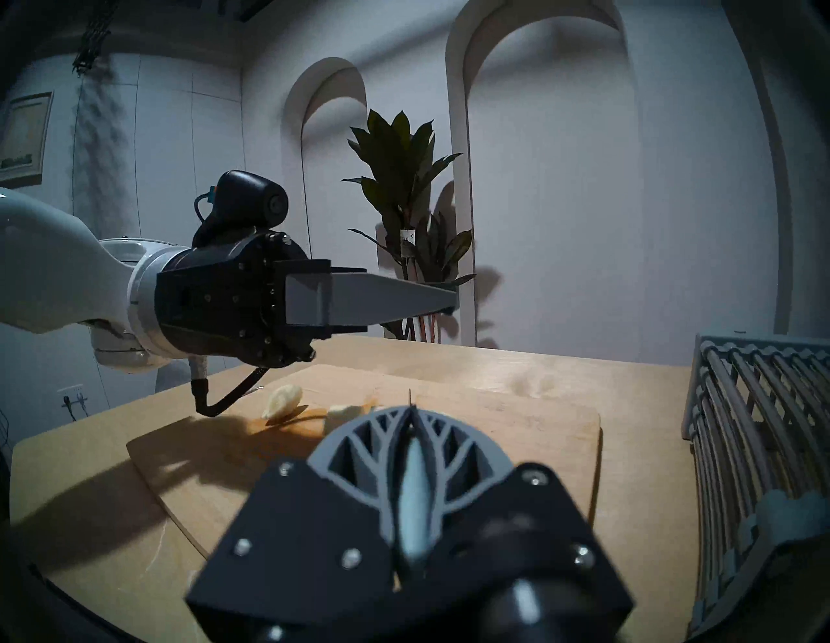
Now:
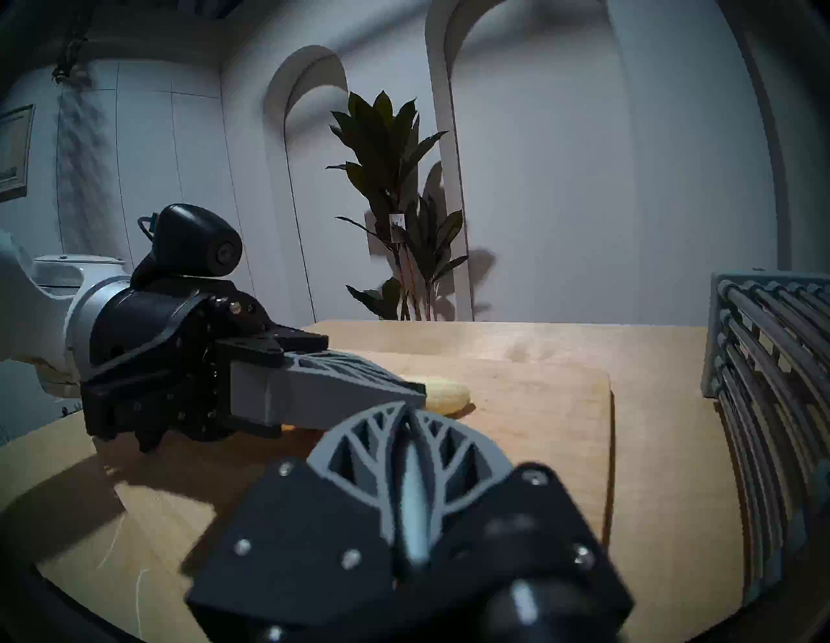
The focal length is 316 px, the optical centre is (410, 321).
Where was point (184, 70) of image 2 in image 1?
[206, 71]
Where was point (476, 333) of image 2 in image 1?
[481, 361]
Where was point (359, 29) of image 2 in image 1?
[381, 45]
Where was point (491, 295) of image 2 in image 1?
[494, 313]
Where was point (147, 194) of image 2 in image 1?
[162, 191]
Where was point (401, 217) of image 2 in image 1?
[412, 233]
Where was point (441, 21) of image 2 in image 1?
[462, 43]
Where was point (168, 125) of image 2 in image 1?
[187, 125]
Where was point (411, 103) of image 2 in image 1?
[429, 124]
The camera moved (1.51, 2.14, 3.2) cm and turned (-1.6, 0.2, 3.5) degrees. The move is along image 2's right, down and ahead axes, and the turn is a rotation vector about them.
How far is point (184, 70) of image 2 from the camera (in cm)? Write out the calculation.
Match in image 1: (206, 71)
Lens distortion: too large to triangulate
Depth by eye: about 181.9 cm
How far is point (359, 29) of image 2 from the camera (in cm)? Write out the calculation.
Match in image 1: (381, 45)
Lens distortion: too large to triangulate
Depth by eye: about 142.1 cm
